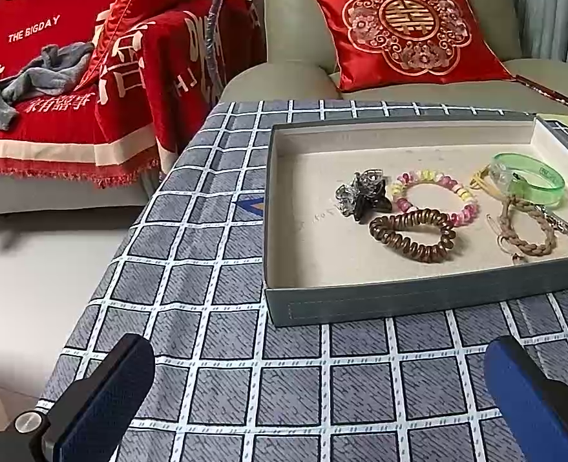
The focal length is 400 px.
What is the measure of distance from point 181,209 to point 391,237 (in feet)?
0.59

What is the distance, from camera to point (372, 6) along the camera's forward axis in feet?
2.70

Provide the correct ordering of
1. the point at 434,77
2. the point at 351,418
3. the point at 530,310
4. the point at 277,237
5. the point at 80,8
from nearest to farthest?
the point at 351,418 < the point at 530,310 < the point at 277,237 < the point at 434,77 < the point at 80,8

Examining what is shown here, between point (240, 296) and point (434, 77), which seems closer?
point (240, 296)

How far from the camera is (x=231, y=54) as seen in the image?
1.21 meters

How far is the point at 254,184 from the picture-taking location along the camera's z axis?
36.5 cm

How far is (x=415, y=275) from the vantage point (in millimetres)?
255

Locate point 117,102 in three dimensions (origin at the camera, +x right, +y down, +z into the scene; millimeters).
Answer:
(-375, -281, 804)

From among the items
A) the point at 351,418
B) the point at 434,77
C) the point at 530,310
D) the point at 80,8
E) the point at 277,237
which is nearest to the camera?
the point at 351,418

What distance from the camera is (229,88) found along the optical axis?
0.72 m

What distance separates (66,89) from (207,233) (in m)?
0.94

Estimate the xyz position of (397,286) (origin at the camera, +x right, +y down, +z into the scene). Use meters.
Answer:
(0.062, 0.031, 0.213)

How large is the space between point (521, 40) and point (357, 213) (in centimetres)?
123.7

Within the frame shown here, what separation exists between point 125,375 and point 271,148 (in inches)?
10.95

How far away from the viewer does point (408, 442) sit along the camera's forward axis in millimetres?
173

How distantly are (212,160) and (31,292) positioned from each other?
1010 mm

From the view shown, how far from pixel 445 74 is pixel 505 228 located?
646mm

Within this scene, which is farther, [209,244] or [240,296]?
[209,244]

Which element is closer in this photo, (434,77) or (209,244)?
(209,244)

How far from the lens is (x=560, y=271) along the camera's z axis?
0.697 feet

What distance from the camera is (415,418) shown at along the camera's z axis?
183mm

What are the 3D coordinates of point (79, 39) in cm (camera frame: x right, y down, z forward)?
(-81.4, -73.1, 127.6)

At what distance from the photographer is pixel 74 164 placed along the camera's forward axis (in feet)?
3.08
